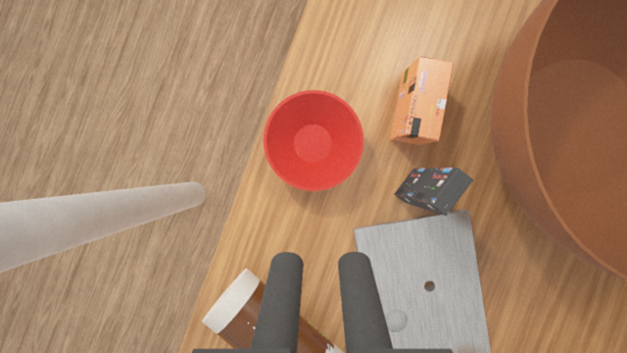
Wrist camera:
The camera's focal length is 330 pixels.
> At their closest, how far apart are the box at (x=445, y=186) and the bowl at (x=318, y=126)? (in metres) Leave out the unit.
0.048
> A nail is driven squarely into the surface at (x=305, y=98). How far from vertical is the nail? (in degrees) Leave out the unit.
57
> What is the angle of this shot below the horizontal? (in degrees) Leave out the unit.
88
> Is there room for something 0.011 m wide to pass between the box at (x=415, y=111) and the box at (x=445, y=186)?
Yes
